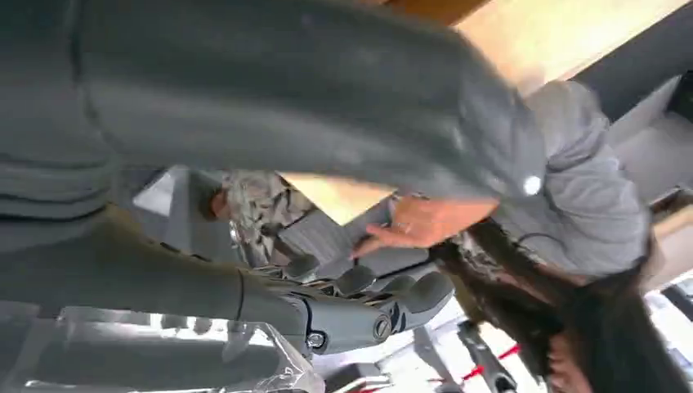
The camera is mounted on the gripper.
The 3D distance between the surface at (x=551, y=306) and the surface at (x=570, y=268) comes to 5 inches.
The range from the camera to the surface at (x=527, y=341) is 28 inches.
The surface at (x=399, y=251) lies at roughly 44 inches from the camera.
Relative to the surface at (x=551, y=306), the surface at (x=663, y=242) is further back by 60 inches.
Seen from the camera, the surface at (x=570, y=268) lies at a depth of 23 inches.
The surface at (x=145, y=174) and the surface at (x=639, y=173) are 125 inches apart.
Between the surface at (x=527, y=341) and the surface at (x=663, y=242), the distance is 86 inches.
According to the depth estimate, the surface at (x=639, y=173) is 101 inches from the camera.
